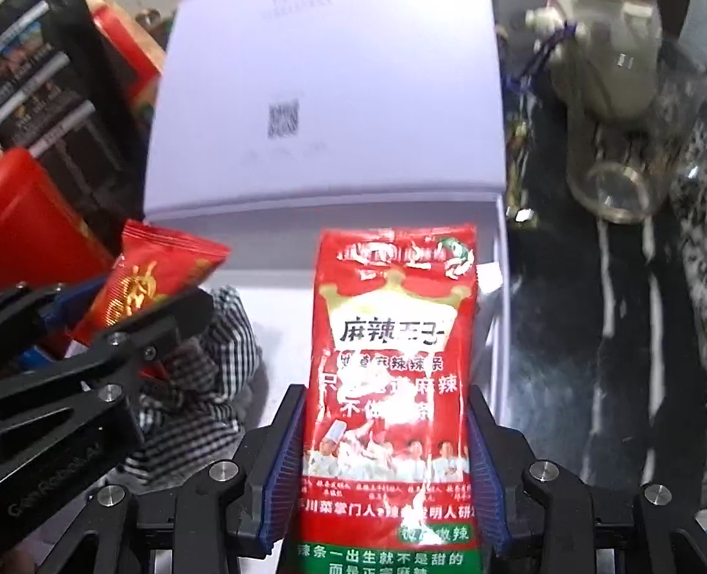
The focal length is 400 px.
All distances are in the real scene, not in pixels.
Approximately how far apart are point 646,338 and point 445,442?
0.459ft

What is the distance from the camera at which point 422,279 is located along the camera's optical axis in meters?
0.125

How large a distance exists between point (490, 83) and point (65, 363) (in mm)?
202

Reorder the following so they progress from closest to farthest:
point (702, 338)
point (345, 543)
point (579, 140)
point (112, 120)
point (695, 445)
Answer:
point (345, 543) < point (695, 445) < point (702, 338) < point (579, 140) < point (112, 120)

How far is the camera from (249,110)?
205 millimetres

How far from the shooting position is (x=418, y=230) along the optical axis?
136mm

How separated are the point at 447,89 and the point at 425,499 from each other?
0.555 feet

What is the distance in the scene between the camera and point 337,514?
3.52 inches

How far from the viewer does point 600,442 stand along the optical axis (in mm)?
140

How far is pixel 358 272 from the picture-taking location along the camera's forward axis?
0.130 meters

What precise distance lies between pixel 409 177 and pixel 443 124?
0.030 m

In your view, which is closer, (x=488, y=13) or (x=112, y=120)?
(x=488, y=13)

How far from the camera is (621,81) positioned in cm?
19.6

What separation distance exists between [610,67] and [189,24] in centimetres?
29.9

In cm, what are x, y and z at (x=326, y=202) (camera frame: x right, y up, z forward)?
(-1.4, 4.2, 19.3)

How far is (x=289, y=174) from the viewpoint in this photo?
0.198 m

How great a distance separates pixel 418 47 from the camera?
6.69 inches

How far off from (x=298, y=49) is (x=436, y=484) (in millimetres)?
217

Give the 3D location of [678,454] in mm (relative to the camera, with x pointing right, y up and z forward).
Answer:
(145, -77, 121)

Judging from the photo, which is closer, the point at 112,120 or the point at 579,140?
the point at 579,140

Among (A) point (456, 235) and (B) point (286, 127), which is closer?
(A) point (456, 235)

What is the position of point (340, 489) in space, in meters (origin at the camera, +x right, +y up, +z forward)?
(-0.004, -0.053, 0.094)

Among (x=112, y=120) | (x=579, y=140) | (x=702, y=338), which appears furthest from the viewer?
(x=112, y=120)
